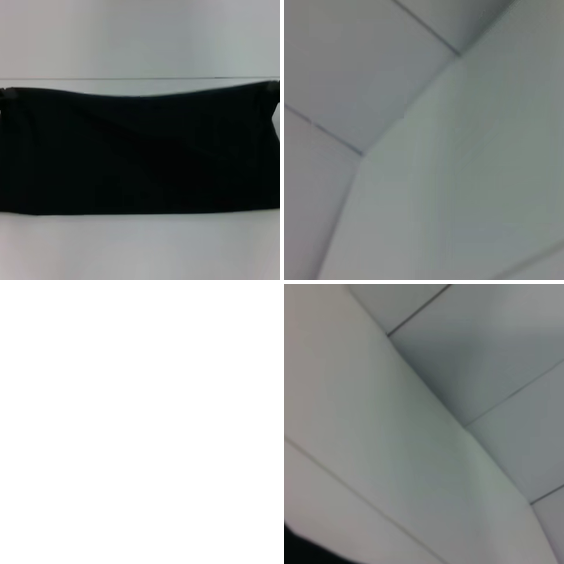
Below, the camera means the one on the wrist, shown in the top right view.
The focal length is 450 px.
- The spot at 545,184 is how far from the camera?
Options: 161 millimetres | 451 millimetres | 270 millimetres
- 451 millimetres
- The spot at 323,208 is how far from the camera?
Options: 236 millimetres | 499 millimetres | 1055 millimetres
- 1055 millimetres
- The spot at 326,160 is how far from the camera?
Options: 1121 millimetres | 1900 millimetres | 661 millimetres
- 1121 millimetres
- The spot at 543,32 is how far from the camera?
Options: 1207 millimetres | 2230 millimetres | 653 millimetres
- 653 millimetres
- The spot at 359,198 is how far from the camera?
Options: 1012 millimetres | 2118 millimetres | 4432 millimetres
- 1012 millimetres
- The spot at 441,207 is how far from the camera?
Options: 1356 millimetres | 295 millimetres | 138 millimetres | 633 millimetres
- 633 millimetres
